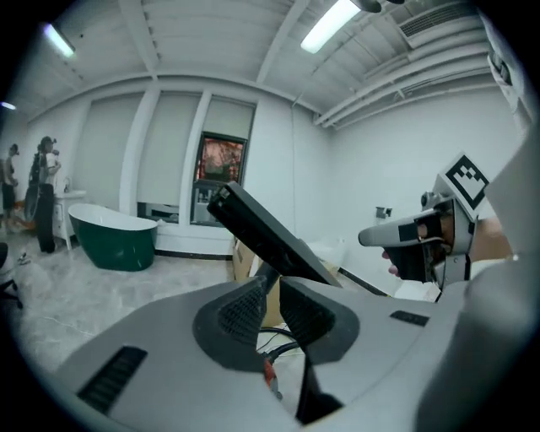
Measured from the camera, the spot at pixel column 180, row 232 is 1.51 meters away.
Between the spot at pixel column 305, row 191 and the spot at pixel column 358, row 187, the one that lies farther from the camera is the spot at pixel column 305, row 191.
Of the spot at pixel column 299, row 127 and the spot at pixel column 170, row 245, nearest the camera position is the spot at pixel column 170, row 245.
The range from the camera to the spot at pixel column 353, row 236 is 1.68 meters.
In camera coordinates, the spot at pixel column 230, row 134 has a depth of 1.74 meters.
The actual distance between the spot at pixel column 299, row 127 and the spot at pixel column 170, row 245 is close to 2.75 meters.
